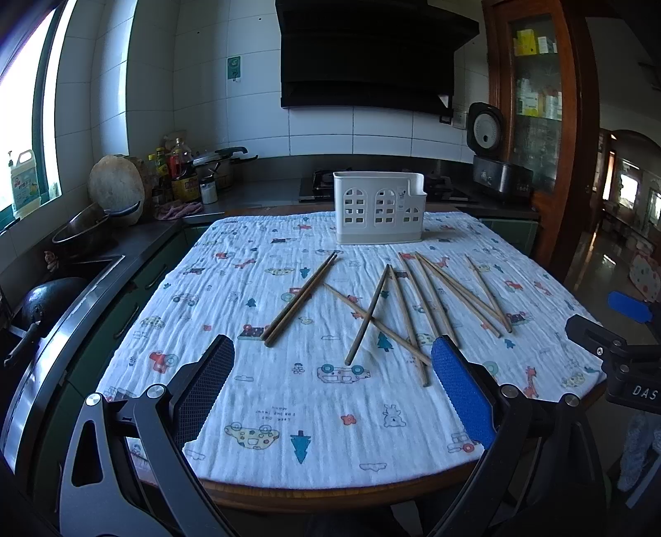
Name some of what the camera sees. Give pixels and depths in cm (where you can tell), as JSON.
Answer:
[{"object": "white plastic utensil holder", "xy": [378, 213], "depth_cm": 50.0}, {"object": "sink", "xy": [102, 267]}]

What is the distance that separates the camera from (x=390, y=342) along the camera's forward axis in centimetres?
29.2

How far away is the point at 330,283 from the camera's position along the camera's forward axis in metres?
0.40

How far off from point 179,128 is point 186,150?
1.349 feet

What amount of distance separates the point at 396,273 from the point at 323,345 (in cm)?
19.5

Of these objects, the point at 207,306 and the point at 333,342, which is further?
the point at 207,306

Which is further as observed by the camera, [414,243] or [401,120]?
[401,120]

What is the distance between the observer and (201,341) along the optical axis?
285 mm

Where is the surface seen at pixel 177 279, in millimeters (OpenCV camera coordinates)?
(-289, 22, 409)

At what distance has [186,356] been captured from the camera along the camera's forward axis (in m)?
0.26

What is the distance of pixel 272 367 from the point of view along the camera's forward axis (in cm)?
26.0

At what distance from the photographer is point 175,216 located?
776 millimetres

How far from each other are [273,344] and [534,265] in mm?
550

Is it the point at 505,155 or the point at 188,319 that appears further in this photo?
the point at 505,155

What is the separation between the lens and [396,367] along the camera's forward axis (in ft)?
0.85

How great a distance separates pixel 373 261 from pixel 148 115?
1205 mm

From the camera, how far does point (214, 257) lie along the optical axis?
0.49 m

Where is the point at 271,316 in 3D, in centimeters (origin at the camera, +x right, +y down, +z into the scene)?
(-8.4, 6.7, 33.4)
